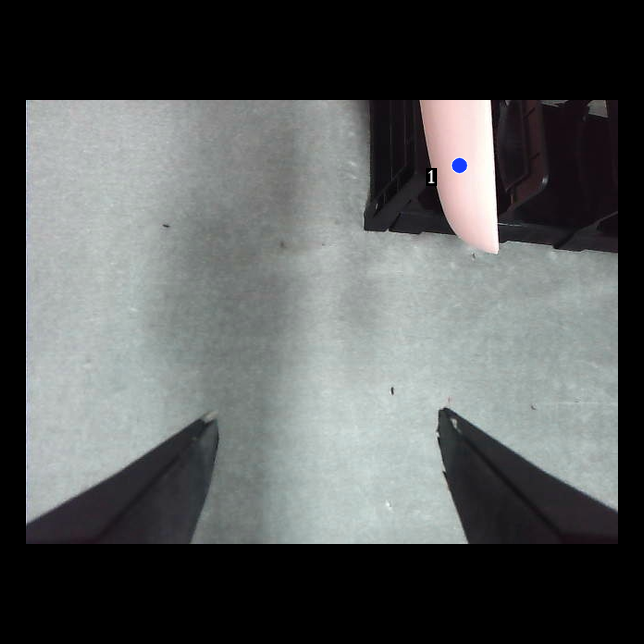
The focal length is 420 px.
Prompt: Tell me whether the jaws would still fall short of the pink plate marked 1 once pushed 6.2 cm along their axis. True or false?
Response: True.

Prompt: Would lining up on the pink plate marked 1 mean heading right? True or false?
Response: True.

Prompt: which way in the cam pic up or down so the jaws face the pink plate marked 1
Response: Up.

